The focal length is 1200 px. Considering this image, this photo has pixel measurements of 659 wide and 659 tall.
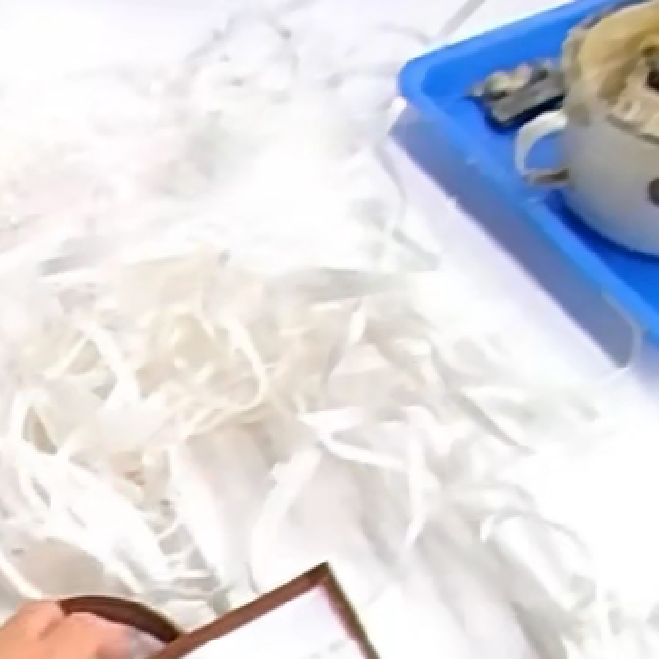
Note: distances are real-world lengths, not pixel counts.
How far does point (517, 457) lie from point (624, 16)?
29.7 centimetres

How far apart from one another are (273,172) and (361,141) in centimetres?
11.5

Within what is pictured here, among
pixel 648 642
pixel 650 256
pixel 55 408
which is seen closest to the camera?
pixel 648 642

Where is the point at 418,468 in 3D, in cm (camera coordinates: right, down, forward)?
(4.1, 6.4, 55.6)

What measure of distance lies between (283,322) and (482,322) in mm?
95

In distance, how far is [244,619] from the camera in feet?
1.67

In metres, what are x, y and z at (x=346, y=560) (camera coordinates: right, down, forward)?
(0.007, 0.107, 0.554)

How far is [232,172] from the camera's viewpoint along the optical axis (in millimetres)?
633

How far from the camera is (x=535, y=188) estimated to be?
69.5cm

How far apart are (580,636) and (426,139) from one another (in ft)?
1.15

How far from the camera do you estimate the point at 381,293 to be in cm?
53.8

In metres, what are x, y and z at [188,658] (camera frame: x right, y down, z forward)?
(-0.059, 0.137, 0.497)

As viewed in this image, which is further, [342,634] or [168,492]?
[168,492]

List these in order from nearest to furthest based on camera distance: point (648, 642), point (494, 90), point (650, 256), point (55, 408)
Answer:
point (648, 642) < point (55, 408) < point (650, 256) < point (494, 90)

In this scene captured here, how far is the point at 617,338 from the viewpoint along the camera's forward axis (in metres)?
0.67

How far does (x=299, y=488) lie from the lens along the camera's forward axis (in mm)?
547

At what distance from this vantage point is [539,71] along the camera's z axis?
0.78m

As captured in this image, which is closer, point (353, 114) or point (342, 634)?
point (342, 634)

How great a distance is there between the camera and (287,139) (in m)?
0.71

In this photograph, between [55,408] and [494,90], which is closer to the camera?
[55,408]

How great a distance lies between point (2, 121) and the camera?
0.68 metres

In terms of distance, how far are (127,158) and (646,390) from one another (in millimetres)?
306

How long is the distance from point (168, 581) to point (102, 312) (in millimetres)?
139
